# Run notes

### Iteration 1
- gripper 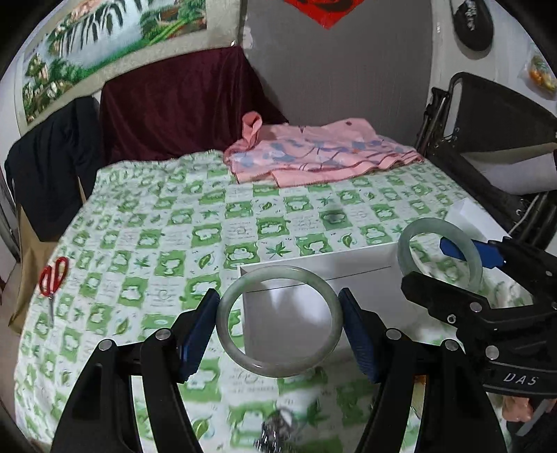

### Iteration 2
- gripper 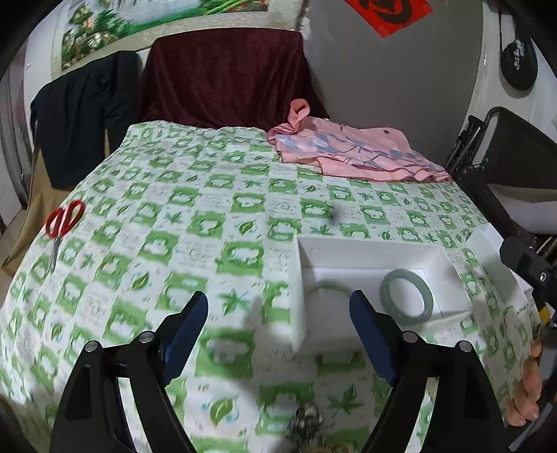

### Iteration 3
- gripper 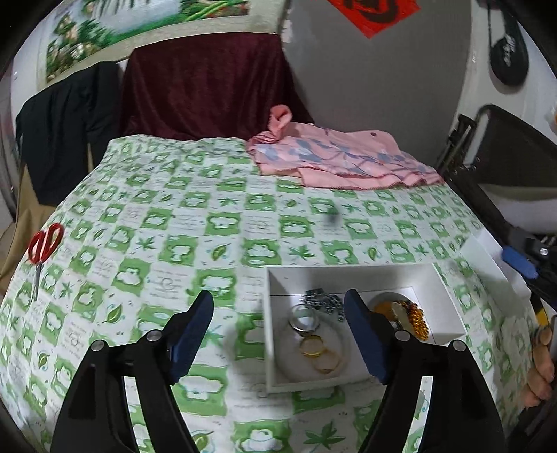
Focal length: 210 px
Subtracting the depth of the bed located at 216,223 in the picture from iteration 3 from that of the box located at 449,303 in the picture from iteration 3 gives -10.2 cm.
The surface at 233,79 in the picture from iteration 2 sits 41.3 cm from the camera.
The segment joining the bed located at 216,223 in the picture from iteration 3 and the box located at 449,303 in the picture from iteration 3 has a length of 28.2 cm.
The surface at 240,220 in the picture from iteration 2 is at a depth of 25.4 cm.
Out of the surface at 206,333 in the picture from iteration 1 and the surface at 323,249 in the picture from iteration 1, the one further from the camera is the surface at 323,249 in the picture from iteration 1.
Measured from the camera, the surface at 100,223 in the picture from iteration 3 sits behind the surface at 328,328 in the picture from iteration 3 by 5.6 cm.
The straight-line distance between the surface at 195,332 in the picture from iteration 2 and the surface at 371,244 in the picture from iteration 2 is 17.1 cm.
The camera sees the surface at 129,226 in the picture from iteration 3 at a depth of 23.5 cm.
